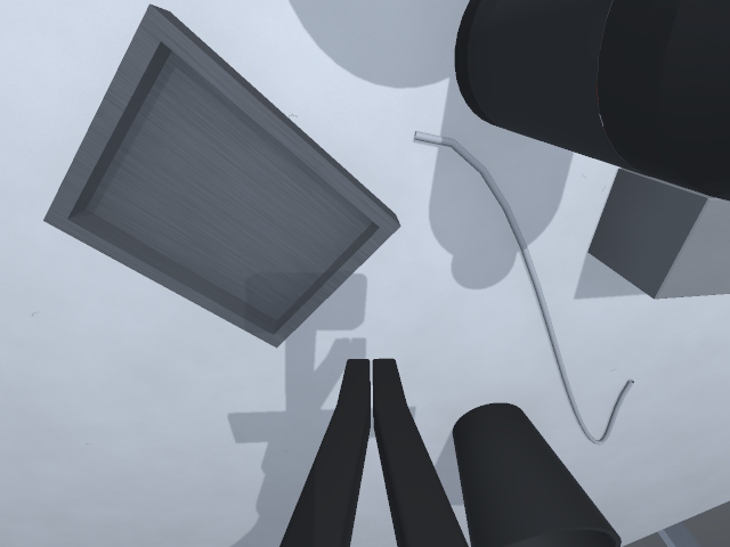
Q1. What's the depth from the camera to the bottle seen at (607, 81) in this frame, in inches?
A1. 2.3

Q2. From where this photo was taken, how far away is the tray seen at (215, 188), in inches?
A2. 5.8

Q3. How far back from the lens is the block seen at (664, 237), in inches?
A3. 5.5

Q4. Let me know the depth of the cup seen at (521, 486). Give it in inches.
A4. 7.6

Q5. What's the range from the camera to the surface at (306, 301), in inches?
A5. 6.6

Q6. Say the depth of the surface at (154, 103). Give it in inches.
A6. 5.0

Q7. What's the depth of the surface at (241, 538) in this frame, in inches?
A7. 13.1

